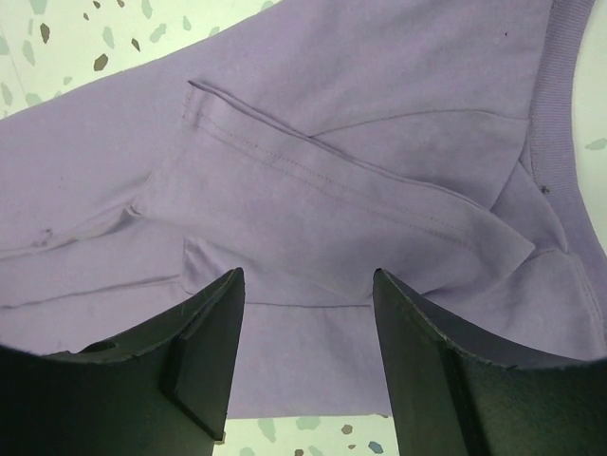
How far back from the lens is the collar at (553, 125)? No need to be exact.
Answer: 17 centimetres.
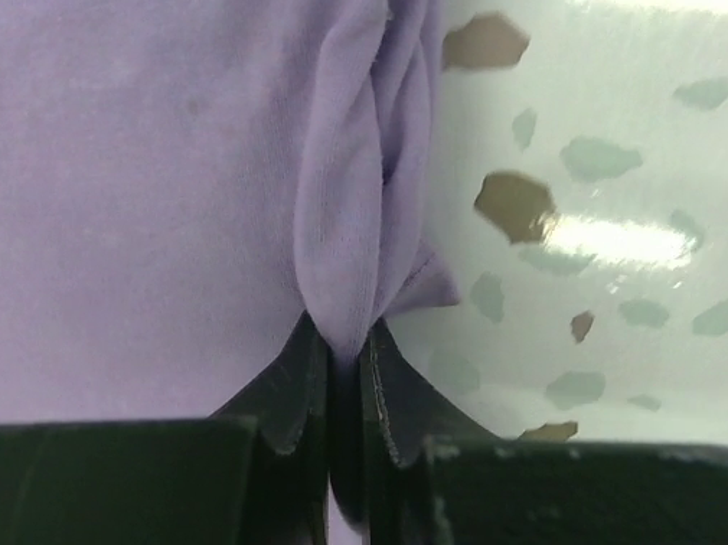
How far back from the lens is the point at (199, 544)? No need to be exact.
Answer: 3 centimetres.
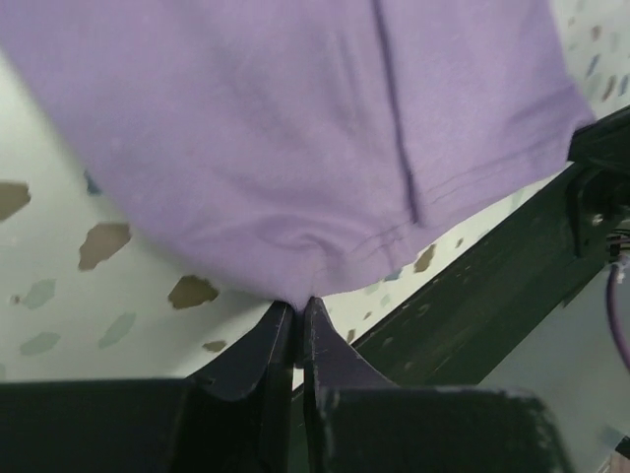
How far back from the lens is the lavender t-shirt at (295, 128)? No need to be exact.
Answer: 16 centimetres.
